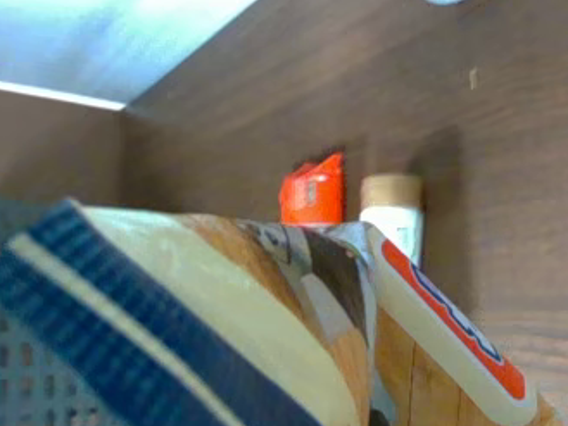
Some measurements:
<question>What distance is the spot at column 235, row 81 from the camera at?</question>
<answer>74.4 centimetres.</answer>
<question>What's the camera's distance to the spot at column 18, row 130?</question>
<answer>102.8 centimetres.</answer>
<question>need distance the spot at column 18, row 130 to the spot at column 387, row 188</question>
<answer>81.5 centimetres.</answer>
